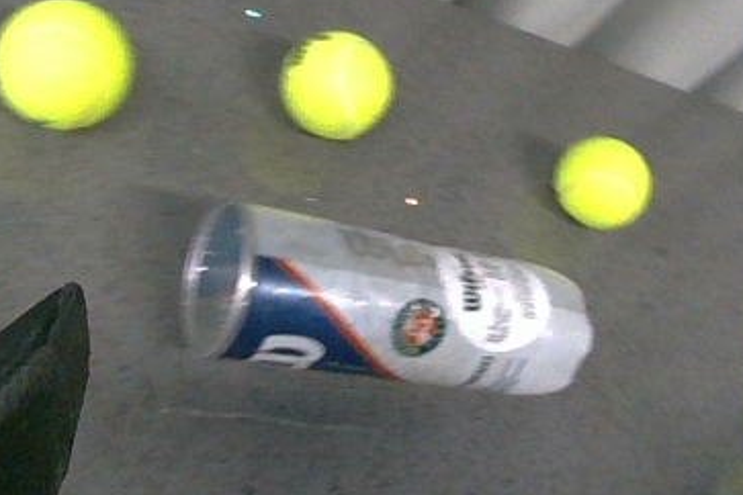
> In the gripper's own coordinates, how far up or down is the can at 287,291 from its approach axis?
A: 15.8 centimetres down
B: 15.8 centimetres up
A
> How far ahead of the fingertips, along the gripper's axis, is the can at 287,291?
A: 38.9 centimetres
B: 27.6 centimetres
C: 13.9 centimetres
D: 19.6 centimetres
D
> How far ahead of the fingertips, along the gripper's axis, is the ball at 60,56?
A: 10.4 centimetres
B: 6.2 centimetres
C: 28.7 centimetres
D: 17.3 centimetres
C
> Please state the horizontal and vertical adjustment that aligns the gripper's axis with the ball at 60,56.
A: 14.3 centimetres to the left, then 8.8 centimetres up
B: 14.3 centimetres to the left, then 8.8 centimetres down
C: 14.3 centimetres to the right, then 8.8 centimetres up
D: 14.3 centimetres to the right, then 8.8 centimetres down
B
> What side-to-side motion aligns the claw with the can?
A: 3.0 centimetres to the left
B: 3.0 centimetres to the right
A
